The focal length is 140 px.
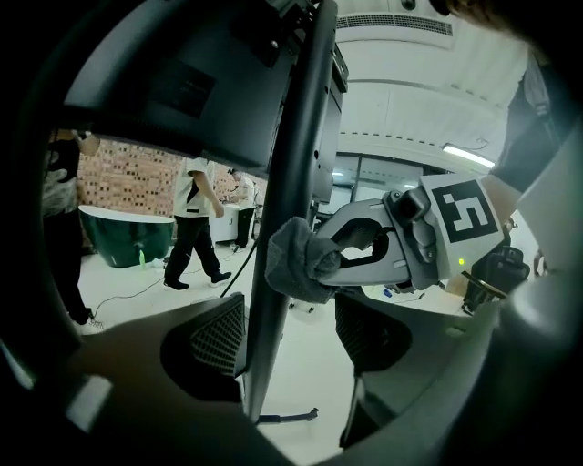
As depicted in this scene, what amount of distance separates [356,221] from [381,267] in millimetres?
53

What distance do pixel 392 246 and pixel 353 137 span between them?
3.648 meters

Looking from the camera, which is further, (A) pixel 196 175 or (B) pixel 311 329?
(B) pixel 311 329

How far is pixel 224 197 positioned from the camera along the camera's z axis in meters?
2.738

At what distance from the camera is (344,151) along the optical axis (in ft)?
10.156

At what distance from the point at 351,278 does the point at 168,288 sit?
1.754 meters

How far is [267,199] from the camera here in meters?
0.144

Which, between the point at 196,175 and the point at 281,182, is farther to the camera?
the point at 196,175

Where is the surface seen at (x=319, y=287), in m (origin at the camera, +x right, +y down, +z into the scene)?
(0.026, 0.053, 0.122)

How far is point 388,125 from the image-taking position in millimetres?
1923

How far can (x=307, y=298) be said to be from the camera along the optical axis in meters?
0.122

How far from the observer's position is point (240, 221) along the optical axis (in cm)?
258.0

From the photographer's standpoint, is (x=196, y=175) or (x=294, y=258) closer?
(x=294, y=258)

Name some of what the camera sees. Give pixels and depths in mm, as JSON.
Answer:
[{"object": "cloth", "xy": [296, 259], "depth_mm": 111}]

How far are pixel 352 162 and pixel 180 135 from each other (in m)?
3.843

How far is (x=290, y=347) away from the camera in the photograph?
2.683ft

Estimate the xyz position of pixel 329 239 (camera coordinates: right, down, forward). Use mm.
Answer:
(32, 8, 112)

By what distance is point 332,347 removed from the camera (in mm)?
841
